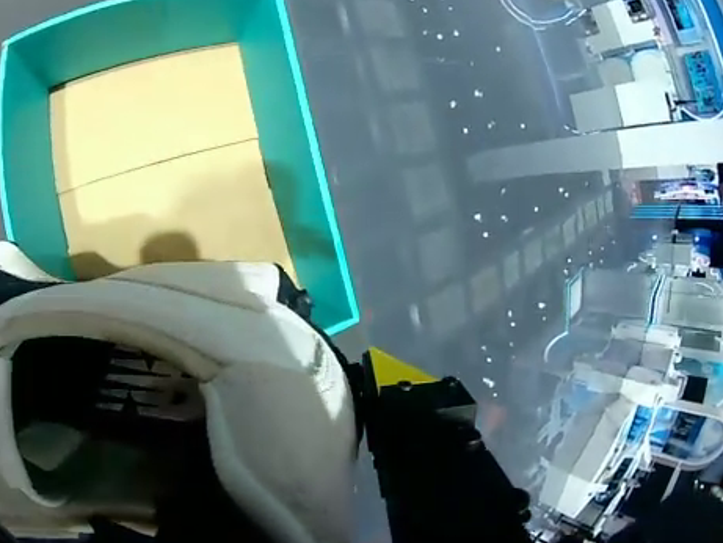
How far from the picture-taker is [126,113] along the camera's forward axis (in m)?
0.29

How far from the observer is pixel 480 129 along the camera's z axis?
1.928ft

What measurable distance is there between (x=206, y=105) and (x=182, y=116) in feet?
0.11

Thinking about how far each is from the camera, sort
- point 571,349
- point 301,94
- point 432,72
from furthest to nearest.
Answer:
point 571,349 > point 432,72 > point 301,94

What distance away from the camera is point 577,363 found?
3.276 feet

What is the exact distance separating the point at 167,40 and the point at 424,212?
45.8 centimetres

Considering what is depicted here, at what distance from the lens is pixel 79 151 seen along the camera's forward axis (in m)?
0.27

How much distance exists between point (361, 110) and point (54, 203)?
44.3 centimetres

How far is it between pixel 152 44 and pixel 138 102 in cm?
7.5

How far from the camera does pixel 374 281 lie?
19.88 inches

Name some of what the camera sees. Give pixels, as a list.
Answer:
- white shoe [148,389]

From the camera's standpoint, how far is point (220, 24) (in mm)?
280

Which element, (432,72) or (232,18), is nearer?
(232,18)

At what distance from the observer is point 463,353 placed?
0.64m

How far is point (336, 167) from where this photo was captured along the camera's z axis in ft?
1.47

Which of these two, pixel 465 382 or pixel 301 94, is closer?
pixel 301 94

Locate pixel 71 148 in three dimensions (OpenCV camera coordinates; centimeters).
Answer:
(-34.8, -13.6, 26.4)

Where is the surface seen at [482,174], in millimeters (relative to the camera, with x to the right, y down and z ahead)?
(239, -182, 602)
